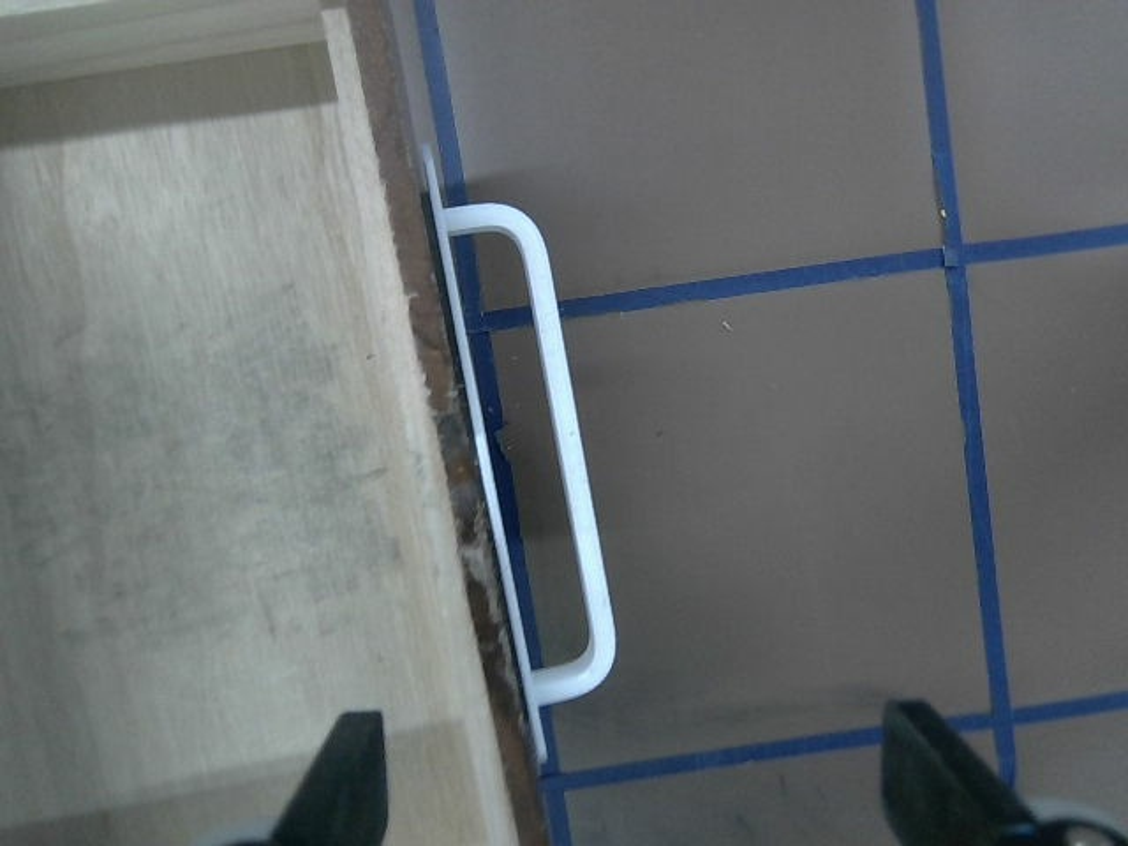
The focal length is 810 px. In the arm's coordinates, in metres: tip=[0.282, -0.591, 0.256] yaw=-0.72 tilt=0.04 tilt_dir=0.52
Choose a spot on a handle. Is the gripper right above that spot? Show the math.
Handle: at (575, 459)
Where the gripper would land: (599, 575)
Error right in the image ≈ -0.007 m
Error up in the image ≈ 0.040 m
Image right, in the arm's axes = (cos(yaw), sin(yaw)) = (cos(-0.72), sin(-0.72)) = (0.752, -0.659)
Image up, in the arm's axes = (-sin(yaw), cos(yaw)) = (0.659, 0.752)
Move = error right × image right + error up × image up = -0.007 × (0.752, -0.659) + 0.040 × (0.659, 0.752) = (0.021, 0.035) m
New position = tip + move = (0.282, -0.591) + (0.021, 0.035) = (0.303, -0.556) m
Length of the move = √(0.021² + 0.035²) = 0.041 m
Lined up (within 0.02 m)? 0.041 ≥ 0.02, so no
